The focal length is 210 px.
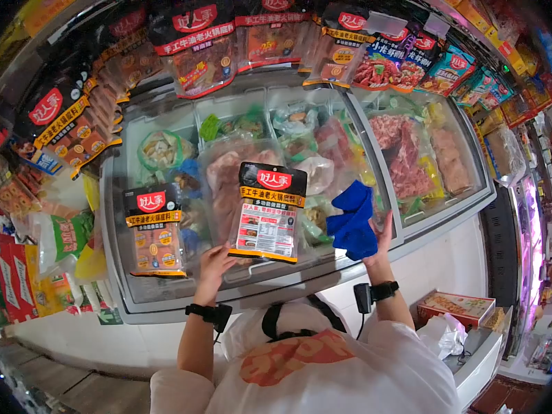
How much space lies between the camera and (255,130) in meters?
0.841

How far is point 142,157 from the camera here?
0.686 meters

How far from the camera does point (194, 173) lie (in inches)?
27.71

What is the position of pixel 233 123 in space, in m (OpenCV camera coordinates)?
(-0.179, -0.351, 0.833)

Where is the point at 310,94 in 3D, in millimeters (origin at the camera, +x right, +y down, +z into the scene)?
(146, -476, 805)

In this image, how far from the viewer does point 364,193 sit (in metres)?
0.418

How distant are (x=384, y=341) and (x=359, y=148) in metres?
0.722

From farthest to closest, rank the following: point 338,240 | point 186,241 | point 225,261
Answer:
point 186,241, point 225,261, point 338,240

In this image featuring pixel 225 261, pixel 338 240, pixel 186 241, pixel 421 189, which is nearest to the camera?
pixel 338 240

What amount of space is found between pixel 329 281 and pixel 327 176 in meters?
0.391

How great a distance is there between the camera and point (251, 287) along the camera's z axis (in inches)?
21.29

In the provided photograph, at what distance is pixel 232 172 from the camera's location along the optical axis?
27.66 inches

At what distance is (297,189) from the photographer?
1.856 ft

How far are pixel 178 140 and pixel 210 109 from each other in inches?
7.00

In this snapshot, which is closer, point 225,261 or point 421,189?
point 225,261

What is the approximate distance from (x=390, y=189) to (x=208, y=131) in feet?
2.381

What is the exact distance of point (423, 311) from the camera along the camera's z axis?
1.289 m

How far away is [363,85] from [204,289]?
2.221 feet

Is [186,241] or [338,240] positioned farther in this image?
[186,241]

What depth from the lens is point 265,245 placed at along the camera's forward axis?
527 millimetres

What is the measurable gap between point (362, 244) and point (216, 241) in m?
0.435

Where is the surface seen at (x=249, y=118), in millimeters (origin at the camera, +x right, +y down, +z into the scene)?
(-112, -369, 834)

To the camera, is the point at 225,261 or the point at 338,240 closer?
the point at 338,240
